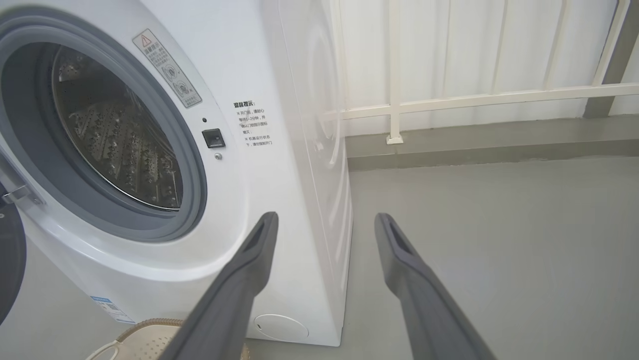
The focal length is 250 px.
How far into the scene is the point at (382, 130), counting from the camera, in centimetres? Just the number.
123.5

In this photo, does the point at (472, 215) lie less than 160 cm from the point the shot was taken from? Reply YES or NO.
YES

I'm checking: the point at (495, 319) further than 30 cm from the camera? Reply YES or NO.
YES

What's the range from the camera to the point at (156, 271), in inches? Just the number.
18.1

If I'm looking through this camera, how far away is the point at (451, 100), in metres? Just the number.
1.039

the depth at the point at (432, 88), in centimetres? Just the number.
106.8

